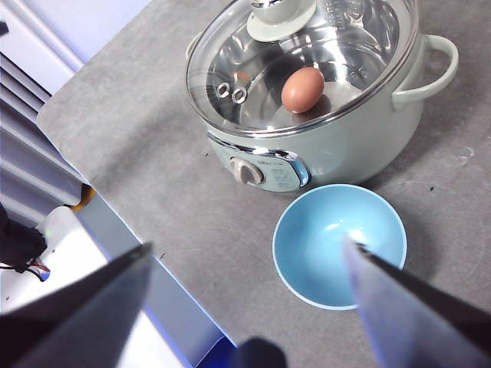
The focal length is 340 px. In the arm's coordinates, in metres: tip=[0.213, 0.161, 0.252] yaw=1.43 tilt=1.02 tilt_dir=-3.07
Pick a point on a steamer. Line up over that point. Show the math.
Steamer: at (360, 146)
Going straight down, the gripper lands at: (334, 355)
Gap right in the image ≈ 0.057 m
Gap up in the image ≈ 0.158 m
Image right, in the arm's axes = (cos(yaw), sin(yaw)) = (cos(1.43), sin(1.43)) = (0.140, 0.990)
Image up, in the arm's axes = (-sin(yaw), cos(yaw)) = (-0.990, 0.140)
Move = gap right × image right + gap up × image up = 0.057 × (0.140, 0.990) + 0.158 × (-0.990, 0.140) = (-0.148, 0.079) m
New position = tip + move = (0.213, 0.161) + (-0.148, 0.079) = (0.065, 0.240) m
Length of the move = √((-0.148)² + 0.079²) = 0.168 m
Lined up to begin with (within 0.02 m)? 0.168 ≥ 0.02, so no
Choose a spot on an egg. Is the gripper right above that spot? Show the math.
Egg: at (301, 90)
Going straight down, the gripper lands at: (334, 355)
Gap right in the image ≈ 0.010 m, after correcting for the viewing angle (in raw pixels, the point is left of the landing spot)
Gap up in the image ≈ 0.252 m
Image right, in the arm's axes = (cos(yaw), sin(yaw)) = (cos(1.43), sin(1.43)) = (0.140, 0.990)
Image up, in the arm's axes = (-sin(yaw), cos(yaw)) = (-0.990, 0.140)
Move = gap right × image right + gap up × image up = 0.010 × (0.140, 0.990) + 0.252 × (-0.990, 0.140) = (-0.248, 0.045) m
New position = tip + move = (0.213, 0.161) + (-0.248, 0.045) = (-0.035, 0.206) m
Length of the move = √((-0.248)² + 0.045²) = 0.252 m
Lined up (within 0.02 m)? 0.252 ≥ 0.02, so no
